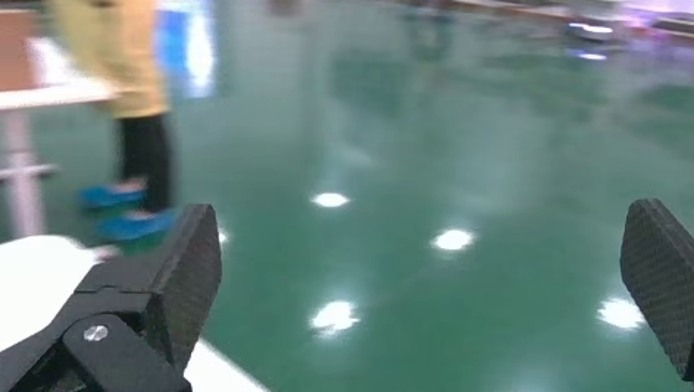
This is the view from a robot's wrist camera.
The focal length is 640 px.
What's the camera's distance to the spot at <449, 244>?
2.62 m.
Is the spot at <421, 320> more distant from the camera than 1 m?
Yes.
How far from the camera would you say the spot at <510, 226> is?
2.77 m.
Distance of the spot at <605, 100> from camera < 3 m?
No.
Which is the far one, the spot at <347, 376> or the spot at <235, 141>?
The spot at <235, 141>.
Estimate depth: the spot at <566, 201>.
2.98 m.
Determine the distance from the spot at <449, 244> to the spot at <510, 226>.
0.34 m.
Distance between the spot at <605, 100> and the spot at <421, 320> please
2.94 m.
